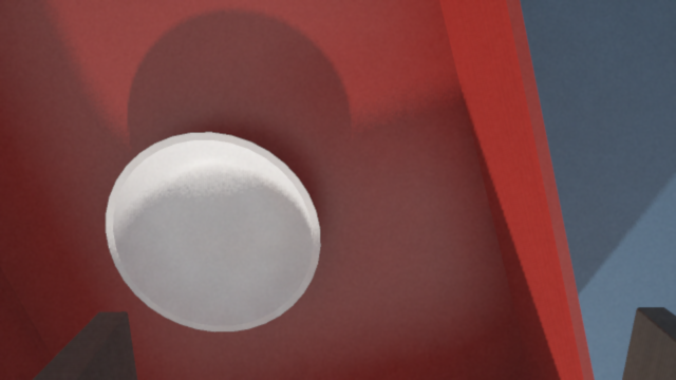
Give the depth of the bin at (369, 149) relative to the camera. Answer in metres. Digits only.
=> 0.202
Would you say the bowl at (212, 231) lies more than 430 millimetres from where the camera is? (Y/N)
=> N
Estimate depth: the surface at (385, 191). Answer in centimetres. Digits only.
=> 20.8
